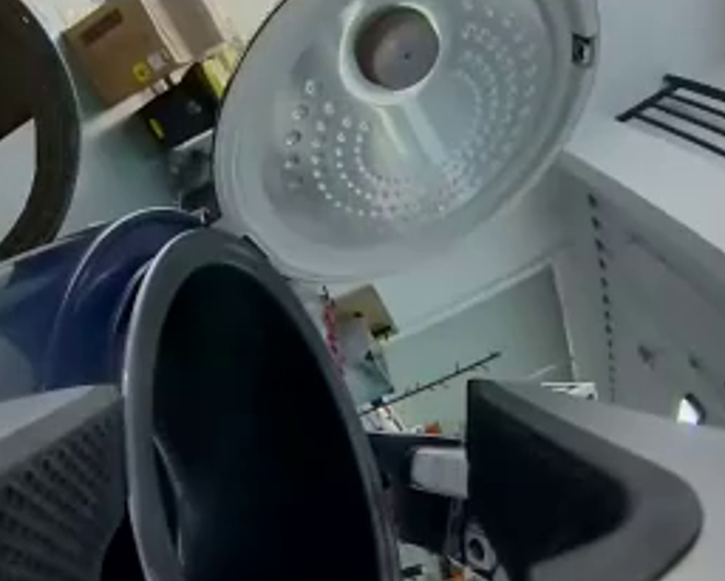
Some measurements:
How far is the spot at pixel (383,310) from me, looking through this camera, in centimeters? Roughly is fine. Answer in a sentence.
From the viewpoint of this photo, the spot at pixel (383,310) is 431 cm away.
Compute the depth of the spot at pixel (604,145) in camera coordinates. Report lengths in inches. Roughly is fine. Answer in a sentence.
Along the camera's viewing axis, the spot at pixel (604,145) is 119 in out.
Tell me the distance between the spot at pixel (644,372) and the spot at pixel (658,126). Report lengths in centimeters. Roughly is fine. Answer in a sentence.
A string stretched from the spot at pixel (644,372) to the spot at pixel (658,126) would measure 284 cm.
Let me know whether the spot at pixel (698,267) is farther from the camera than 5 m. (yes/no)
no
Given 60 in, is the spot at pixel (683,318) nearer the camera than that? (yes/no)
no
